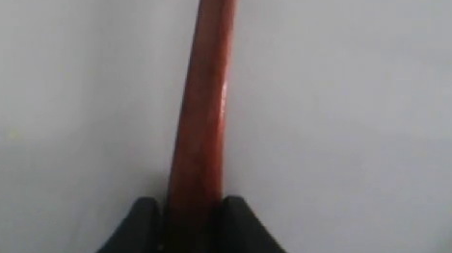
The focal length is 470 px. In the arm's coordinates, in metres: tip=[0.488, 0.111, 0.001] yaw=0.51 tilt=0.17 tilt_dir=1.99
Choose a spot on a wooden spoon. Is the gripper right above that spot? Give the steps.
Wooden spoon: pixel (210, 67)
Where the gripper would land: (191, 231)
Gap right in the picture ~ 0.004 m
Gap up in the picture ~ 0.042 m
Picture right, in the arm's axes = (cos(yaw), sin(yaw)) = (cos(0.51), sin(0.51)) = (0.873, 0.488)
Picture up, in the arm's axes = (-sin(yaw), cos(yaw)) = (-0.488, 0.873)
Move = gap right * picture right + gap up * picture up = 0.004 * (0.873, 0.488) + 0.042 * (-0.488, 0.873) = (-0.017, 0.039) m
Target = tip + move = (0.488, 0.111) + (-0.017, 0.039) = (0.471, 0.150) m
Length of the move = sqrt((-0.017)**2 + 0.039**2) = 0.043 m
Lined up (within 0.02 m)? 0.043 >= 0.02, so no
